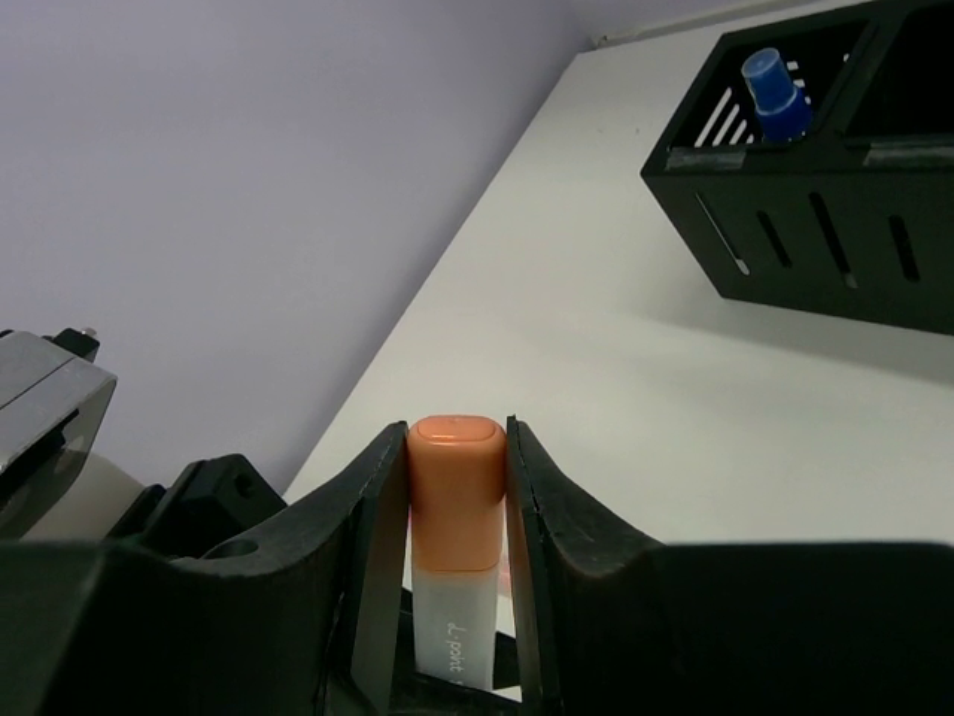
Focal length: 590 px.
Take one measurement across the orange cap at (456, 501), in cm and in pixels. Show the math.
True size ≈ 4.0 cm
Endpoints: (456, 416), (456, 570)
Size in the image = 570 − 416 = 154 px
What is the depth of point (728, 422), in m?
0.361
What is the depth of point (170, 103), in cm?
51.8
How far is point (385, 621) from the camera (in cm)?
10.1
